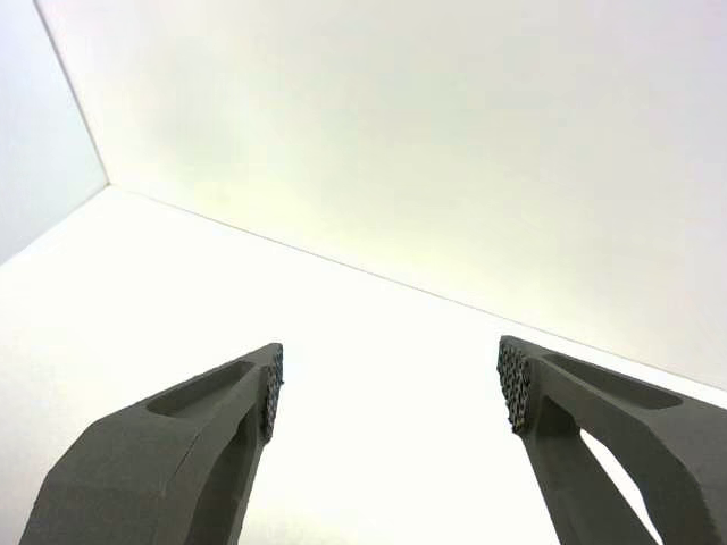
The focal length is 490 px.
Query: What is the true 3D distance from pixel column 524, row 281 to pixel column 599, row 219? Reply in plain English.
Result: As the crow flies, pixel column 524, row 281 to pixel column 599, row 219 is 0.123 m.
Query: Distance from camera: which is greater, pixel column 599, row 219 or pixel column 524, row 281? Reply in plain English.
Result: Between pixel column 599, row 219 and pixel column 524, row 281, the greater distance from the camera belongs to pixel column 524, row 281.
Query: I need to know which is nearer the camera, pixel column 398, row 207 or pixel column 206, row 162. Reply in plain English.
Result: Looking at pixel column 398, row 207 and pixel column 206, row 162, the camera sits closer to pixel column 398, row 207.
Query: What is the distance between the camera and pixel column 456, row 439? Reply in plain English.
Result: Seen from the camera, pixel column 456, row 439 lies at a depth of 0.526 m.
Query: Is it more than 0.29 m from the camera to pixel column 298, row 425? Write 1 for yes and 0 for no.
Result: 1
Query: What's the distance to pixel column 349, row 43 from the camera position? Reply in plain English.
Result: From the lens, pixel column 349, row 43 is about 0.493 m away.
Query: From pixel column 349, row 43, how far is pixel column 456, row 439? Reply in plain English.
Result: Pixel column 456, row 439 lies at a distance from pixel column 349, row 43 of about 0.435 m.
